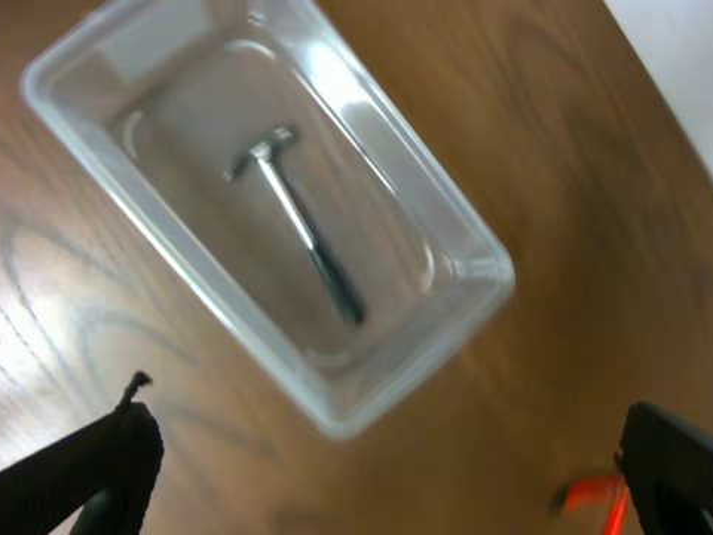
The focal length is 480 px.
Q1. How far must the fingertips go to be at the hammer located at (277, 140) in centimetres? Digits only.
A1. 37.0

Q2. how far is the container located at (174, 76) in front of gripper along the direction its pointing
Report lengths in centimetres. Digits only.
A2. 35.9

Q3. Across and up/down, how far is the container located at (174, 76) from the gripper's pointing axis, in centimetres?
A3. 18.1 left, 4.8 up

